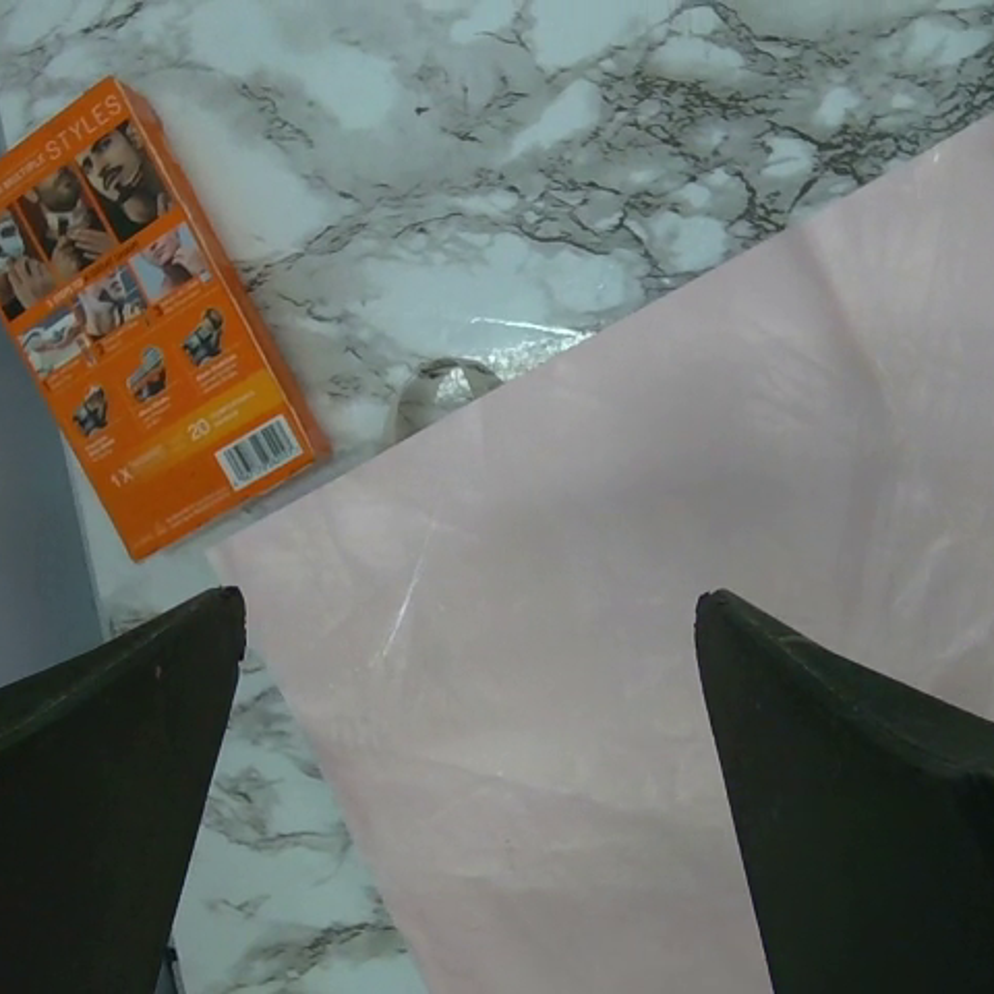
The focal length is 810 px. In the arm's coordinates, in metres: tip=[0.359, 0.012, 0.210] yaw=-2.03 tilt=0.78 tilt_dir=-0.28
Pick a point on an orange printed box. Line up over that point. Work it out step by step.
Orange printed box: pixel (133, 311)
Spot straight below the gripper: (562, 504)
Offset right in the picture ≈ -0.176 m
Offset up in the picture ≈ 0.079 m
Picture right, in the arm's axes = (cos(yaw), sin(yaw)) = (cos(-2.03), sin(-2.03)) = (-0.443, -0.896)
Picture up, in the arm's axes = (-sin(yaw), cos(yaw)) = (0.896, -0.443)
Move = offset right · picture right + offset up · picture up = -0.176 · (-0.443, -0.896) + 0.079 · (0.896, -0.443) = (0.149, 0.123) m
Goal = tip + move = (0.359, 0.012) + (0.149, 0.123) = (0.508, 0.135) m
Length of the move = √(0.149² + 0.123²) = 0.193 m
Lined up to begin with (within 0.02 m)? 0.193 ≥ 0.02, so no
